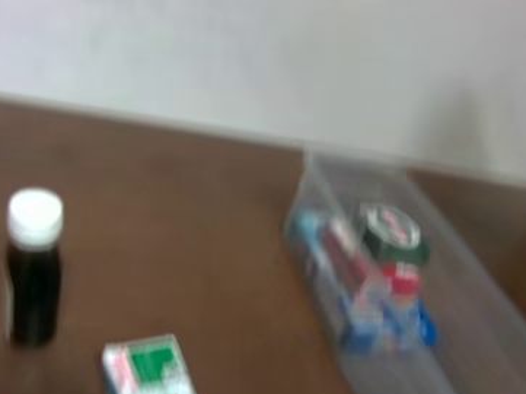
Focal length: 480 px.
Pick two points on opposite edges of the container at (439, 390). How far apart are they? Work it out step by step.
True span ≈ 15.3 cm
Edge pixels: (332, 341), (481, 267)
Span in pixels = √((481 − 332)² + (341 − 267)²) = 166 px
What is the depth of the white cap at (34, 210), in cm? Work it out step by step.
True span ≈ 3.7 cm
Edge pixels: (34, 188), (34, 250)
Span in pixels = 250 − 188 = 62 px
Distance = focal length × true span ÷ span in pixels = 480 × 3.7 ÷ 62 = 28.6 cm
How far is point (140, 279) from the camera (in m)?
0.42
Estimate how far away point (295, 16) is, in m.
0.59
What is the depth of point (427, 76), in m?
0.71
